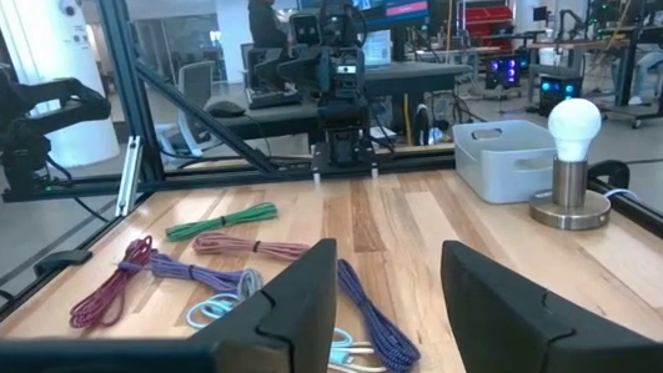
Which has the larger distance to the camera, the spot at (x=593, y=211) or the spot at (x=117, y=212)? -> The spot at (x=117, y=212) sits farther back.
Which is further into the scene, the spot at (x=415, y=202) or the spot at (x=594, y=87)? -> The spot at (x=594, y=87).
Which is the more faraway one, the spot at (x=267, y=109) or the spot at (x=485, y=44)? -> Probably the spot at (x=485, y=44).
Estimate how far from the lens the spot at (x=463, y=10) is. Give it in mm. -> Somewhere near 4528mm.
